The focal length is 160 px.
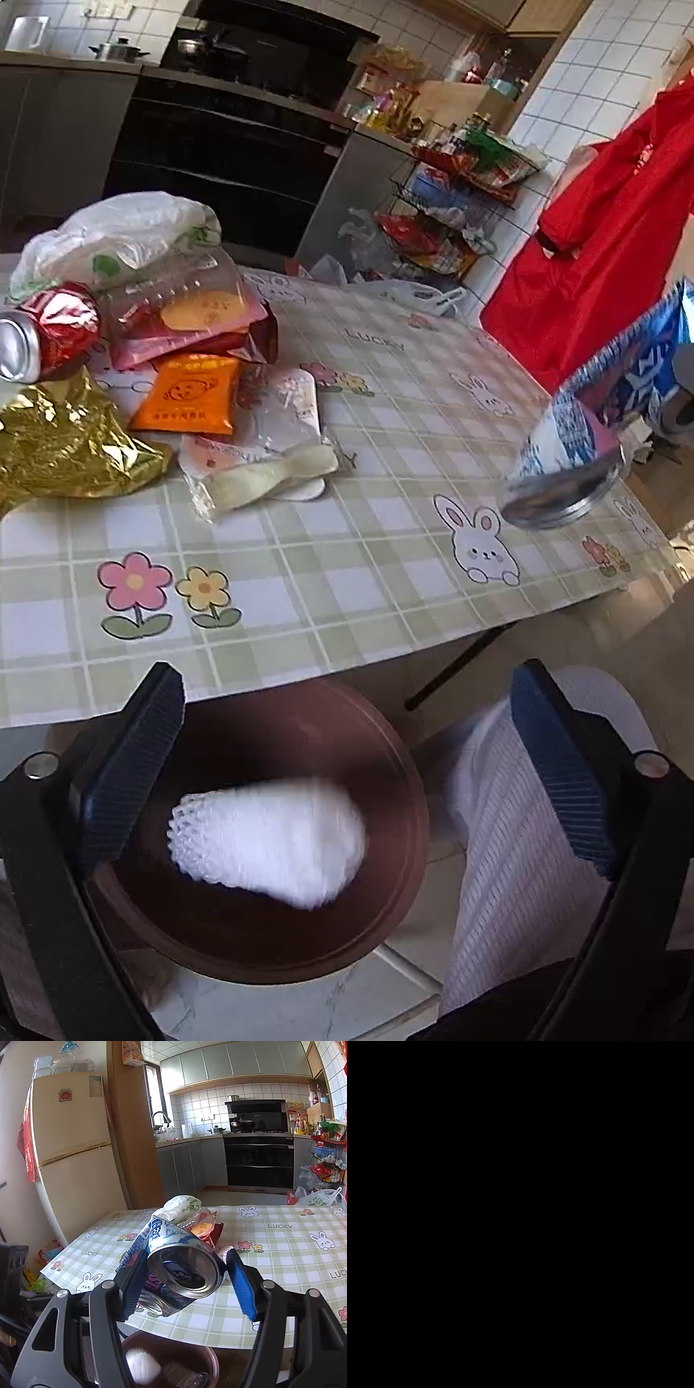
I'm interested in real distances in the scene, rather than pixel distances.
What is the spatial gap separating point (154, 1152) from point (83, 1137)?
1.841ft

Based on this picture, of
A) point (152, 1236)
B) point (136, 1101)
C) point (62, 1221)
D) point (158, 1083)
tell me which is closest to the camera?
point (152, 1236)

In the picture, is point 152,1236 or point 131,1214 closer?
point 152,1236

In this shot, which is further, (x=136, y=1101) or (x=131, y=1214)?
(x=136, y=1101)

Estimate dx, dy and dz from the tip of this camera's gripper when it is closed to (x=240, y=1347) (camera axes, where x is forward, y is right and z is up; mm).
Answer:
(67, 96, -199)

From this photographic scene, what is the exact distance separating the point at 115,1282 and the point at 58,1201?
818 millimetres

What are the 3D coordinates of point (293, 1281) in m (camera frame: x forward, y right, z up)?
(0.281, 0.272, -0.160)

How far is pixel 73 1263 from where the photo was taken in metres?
0.52

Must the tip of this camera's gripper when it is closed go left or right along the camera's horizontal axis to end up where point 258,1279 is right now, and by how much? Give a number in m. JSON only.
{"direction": "right", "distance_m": 0.031}

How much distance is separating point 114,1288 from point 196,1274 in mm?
54

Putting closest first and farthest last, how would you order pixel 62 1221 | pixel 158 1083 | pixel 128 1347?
1. pixel 128 1347
2. pixel 62 1221
3. pixel 158 1083

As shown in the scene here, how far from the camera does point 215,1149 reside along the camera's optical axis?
201.6 cm

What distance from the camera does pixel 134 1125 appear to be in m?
0.96

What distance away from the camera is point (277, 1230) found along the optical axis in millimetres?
464

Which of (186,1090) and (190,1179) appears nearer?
(190,1179)

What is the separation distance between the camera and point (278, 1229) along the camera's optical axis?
473 millimetres

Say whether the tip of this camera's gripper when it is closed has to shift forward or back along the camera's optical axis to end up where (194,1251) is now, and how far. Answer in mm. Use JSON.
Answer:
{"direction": "back", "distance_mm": 33}

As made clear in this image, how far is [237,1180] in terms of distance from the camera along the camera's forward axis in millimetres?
2075

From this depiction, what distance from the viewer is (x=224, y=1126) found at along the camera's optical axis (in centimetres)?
227.5

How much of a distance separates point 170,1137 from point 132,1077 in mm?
1691

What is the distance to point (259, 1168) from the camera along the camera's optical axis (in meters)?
1.83

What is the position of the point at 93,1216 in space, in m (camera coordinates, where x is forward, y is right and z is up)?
(0.853, -0.455, -0.014)

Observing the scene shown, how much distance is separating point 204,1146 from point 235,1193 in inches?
30.21

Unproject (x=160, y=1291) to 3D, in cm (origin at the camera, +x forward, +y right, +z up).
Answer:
(11.5, -1.0, -5.8)

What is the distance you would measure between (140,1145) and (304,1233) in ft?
3.44

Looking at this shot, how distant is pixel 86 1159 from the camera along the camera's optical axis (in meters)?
0.77

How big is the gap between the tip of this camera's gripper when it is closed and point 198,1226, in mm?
378
